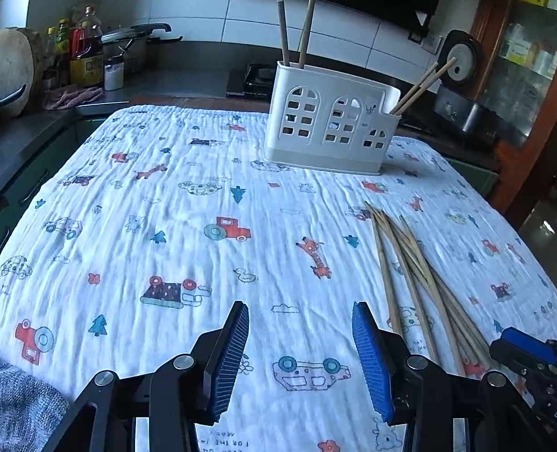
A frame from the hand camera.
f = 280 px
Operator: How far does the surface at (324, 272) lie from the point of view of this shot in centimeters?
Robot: 25.2 cm.
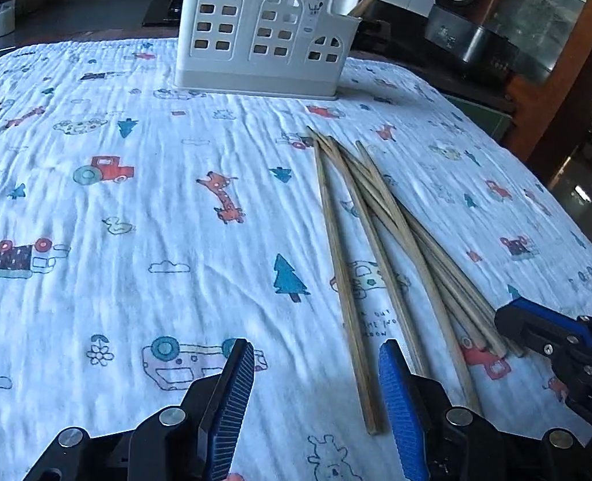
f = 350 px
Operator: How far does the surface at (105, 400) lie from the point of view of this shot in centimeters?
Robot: 12.2 cm.
